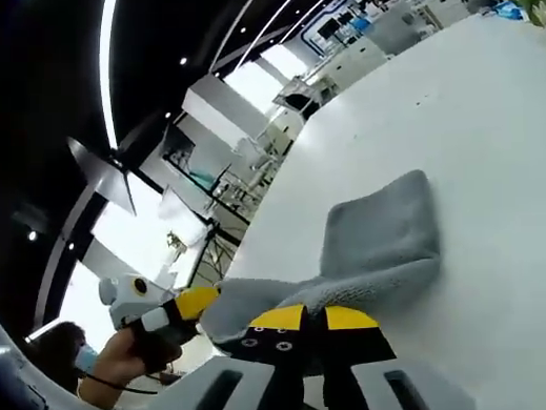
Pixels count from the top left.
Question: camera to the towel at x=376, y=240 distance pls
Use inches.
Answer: 10.7 inches.

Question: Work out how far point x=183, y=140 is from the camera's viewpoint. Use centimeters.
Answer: Maybe 183.8 centimeters.

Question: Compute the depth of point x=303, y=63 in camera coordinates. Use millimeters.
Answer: 5993 millimeters.

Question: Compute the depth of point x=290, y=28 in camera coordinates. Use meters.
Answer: Somewhere near 5.526 meters.

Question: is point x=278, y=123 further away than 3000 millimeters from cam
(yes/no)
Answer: yes

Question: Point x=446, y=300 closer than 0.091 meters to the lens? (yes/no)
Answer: no

